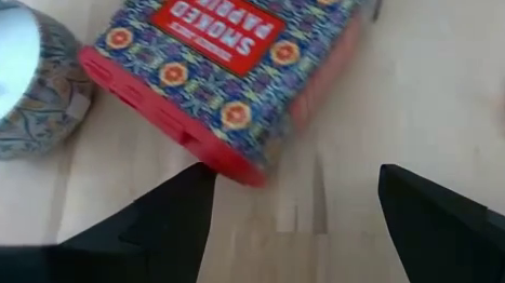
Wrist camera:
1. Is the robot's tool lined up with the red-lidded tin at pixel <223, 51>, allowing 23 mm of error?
no
